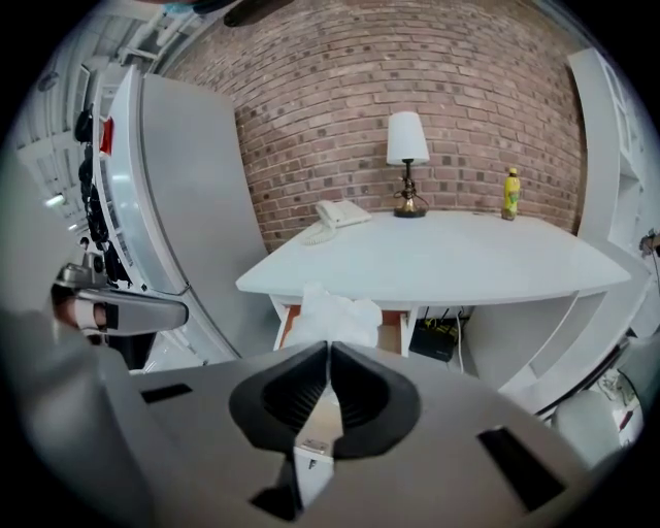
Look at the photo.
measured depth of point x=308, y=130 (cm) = 60
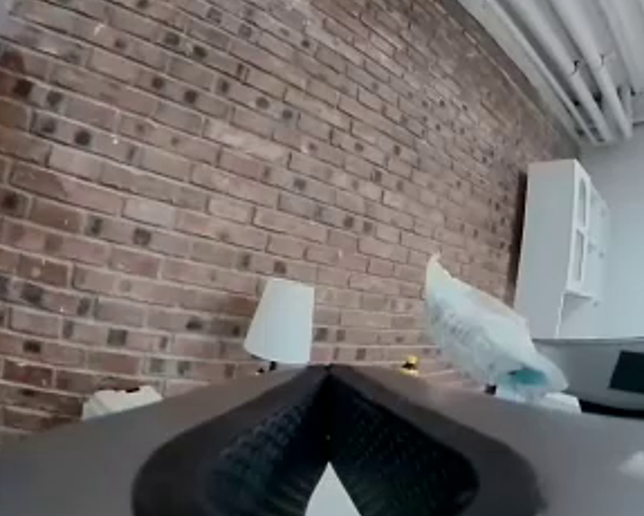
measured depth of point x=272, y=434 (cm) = 9
